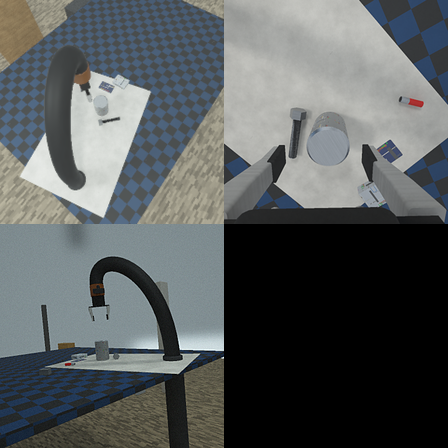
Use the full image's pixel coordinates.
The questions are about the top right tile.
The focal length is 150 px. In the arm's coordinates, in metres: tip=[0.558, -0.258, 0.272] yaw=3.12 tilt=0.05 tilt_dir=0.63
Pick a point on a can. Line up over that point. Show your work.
Can: pixel (328, 140)
Where the gripper would land: (330, 105)
Error right in the image: about 0.000 m
Error up in the image: about -0.036 m
Image right, in the arm's axes = (cos(yaw), sin(yaw)) = (cos(3.12), sin(3.12)) = (-1.000, 0.022)
Image up, in the arm's axes = (-sin(yaw), cos(yaw)) = (-0.022, -1.000)
Move = error right * image right + error up * image up = 0.000 * (-1.000, 0.022) + (-0.036) * (-0.022, -1.000) = (0.001, 0.036) m
Target = tip + move = (0.558, -0.258) + (0.001, 0.036) = (0.559, -0.222) m
Length of the move = sqrt(0.001^2 + 0.036^2) = 0.036 m
Lined up before the move (within 0.02 m)? 0.036 >= 0.02, so no
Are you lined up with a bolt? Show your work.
Bolt: pixel (297, 118)
Where the gripper would land: (330, 105)
Error right in the image: about -0.069 m
Error up in the image: about -0.021 m
Image right, in the arm's axes = (cos(yaw), sin(yaw)) = (cos(3.12), sin(3.12)) = (-1.000, 0.022)
Image up, in the arm's axes = (-sin(yaw), cos(yaw)) = (-0.022, -1.000)
Move = error right * image right + error up * image up = -0.069 * (-1.000, 0.022) + (-0.021) * (-0.022, -1.000) = (0.069, 0.019) m
Target = tip + move = (0.558, -0.258) + (0.069, 0.019) = (0.627, -0.239) m
Length of the move = sqrt(0.069^2 + 0.019^2) = 0.072 m
Lined up (within 0.02 m)? 0.072 >= 0.02, so no
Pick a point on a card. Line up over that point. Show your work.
Card: pixel (389, 151)
Where the gripper would land: (330, 105)
Error right in the image: about 0.147 m
Error up in the image: about -0.115 m
Image right, in the arm's axes = (cos(yaw), sin(yaw)) = (cos(3.12), sin(3.12)) = (-1.000, 0.022)
Image up, in the arm's axes = (-sin(yaw), cos(yaw)) = (-0.022, -1.000)
Move = error right * image right + error up * image up = 0.147 * (-1.000, 0.022) + (-0.115) * (-0.022, -1.000) = (-0.144, 0.118) m
Target = tip + move = (0.558, -0.258) + (-0.144, 0.118) = (0.414, -0.140) m
Length of the move = sqrt((-0.144)^2 + 0.118^2) = 0.186 m
Lined up before the move (within 0.02 m)? 0.186 >= 0.02, so no
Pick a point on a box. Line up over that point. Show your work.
Box: pixel (371, 194)
Where the gripper would land: (330, 105)
Error right in the image: about 0.101 m
Error up in the image: about -0.218 m
Image right, in the arm's axes = (cos(yaw), sin(yaw)) = (cos(3.12), sin(3.12)) = (-1.000, 0.022)
Image up, in the arm's axes = (-sin(yaw), cos(yaw)) = (-0.022, -1.000)
Move = error right * image right + error up * image up = 0.101 * (-1.000, 0.022) + (-0.218) * (-0.022, -1.000) = (-0.096, 0.220) m
Target = tip + move = (0.558, -0.258) + (-0.096, 0.220) = (0.462, -0.038) m
Length of the move = sqrt((-0.096)^2 + 0.220^2) = 0.240 m
Lined up before the move (within 0.02 m)? 0.240 >= 0.02, so no
